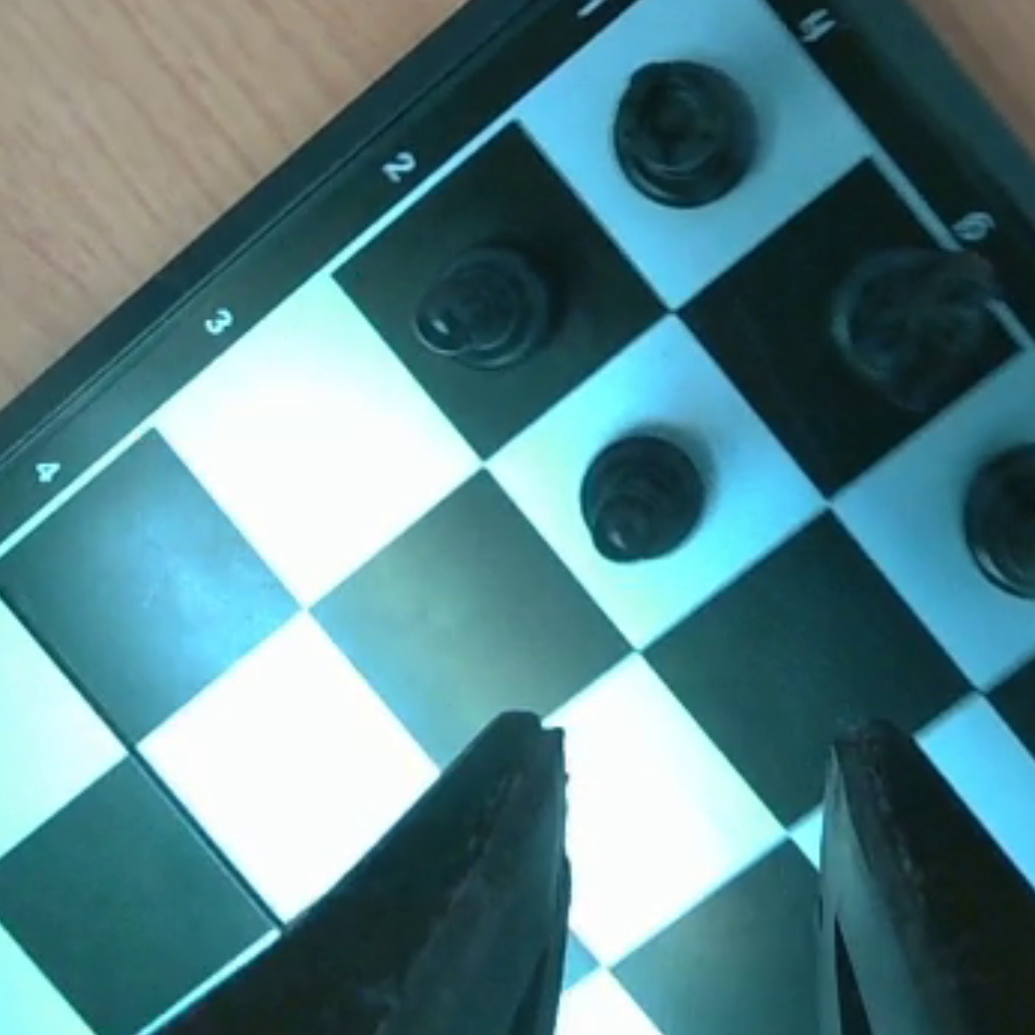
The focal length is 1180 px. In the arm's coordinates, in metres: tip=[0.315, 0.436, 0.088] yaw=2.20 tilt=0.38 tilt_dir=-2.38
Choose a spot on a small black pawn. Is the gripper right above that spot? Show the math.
Small black pawn: pixel (641, 501)
Going straight down, the gripper lands at: (732, 597)
Gap right in the picture ≈ -0.011 m
Gap up in the picture ≈ 0.014 m
Picture right, in the arm's axes = (cos(yaw), sin(yaw)) = (cos(2.20), sin(2.20)) = (-0.589, 0.808)
Picture up, in the arm's axes = (-sin(yaw), cos(yaw)) = (-0.808, -0.589)
Move = gap right * picture right + gap up * picture up = -0.011 * (-0.589, 0.808) + 0.014 * (-0.808, -0.589) = (-0.005, -0.017) m
New position = tip + move = (0.315, 0.436) + (-0.005, -0.017) = (0.310, 0.419) m
Length of the move = sqrt((-0.005)^2 + (-0.017)^2) = 0.018 m
Lined up (within 0.02 m)? 0.018 < 0.02, so yes
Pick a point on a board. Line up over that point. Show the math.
Board: pixel (82, 725)
Going straight down, the gripper lands at: (732, 597)
Gap right in the picture ≈ -0.087 m
Gap up in the picture ≈ -0.019 m
Picture right, in the arm's axes = (cos(yaw), sin(yaw)) = (cos(2.20), sin(2.20)) = (-0.589, 0.808)
Picture up, in the arm's axes = (-sin(yaw), cos(yaw)) = (-0.808, -0.589)
Move = gap right * picture right + gap up * picture up = -0.087 * (-0.589, 0.808) + (-0.019) * (-0.808, -0.589) = (0.067, -0.059) m
New position = tip + move = (0.315, 0.436) + (0.067, -0.059) = (0.382, 0.377) m
Length of the move = sqrt(0.067^2 + (-0.059)^2) = 0.089 m
Lined up before the move (within 0.02 m)? 0.089 >= 0.02, so no
